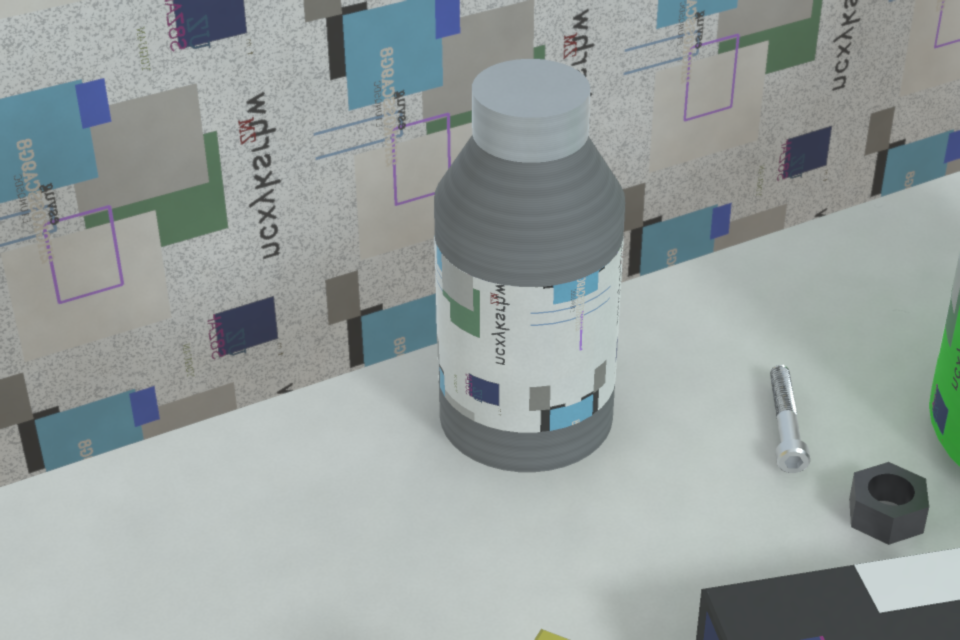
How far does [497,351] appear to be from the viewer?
44.1cm

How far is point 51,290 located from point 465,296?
16.24 inches

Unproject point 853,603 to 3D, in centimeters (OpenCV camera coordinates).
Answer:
(8.8, 6.7, 39.0)

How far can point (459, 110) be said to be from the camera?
33.63 inches

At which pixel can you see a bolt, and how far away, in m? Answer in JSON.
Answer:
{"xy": [787, 423], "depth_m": 0.470}

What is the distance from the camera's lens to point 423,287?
909 millimetres

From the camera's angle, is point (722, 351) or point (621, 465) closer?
point (621, 465)

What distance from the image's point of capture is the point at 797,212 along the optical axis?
102.4cm

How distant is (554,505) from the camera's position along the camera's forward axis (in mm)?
455

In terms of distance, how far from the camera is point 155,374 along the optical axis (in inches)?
33.60

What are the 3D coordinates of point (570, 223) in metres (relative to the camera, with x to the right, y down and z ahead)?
(0.023, -0.024, 0.421)

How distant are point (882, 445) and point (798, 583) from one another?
0.09 meters

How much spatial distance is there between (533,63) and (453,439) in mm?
112

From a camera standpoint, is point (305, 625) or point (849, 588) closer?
point (849, 588)

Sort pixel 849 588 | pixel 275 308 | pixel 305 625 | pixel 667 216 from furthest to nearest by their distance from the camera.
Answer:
pixel 667 216 > pixel 275 308 > pixel 305 625 > pixel 849 588

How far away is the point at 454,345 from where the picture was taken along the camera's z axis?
45.1cm

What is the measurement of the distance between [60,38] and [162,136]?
7.3 cm

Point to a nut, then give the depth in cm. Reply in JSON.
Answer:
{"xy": [894, 491], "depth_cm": 45.2}

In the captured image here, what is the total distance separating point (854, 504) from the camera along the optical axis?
0.44 m
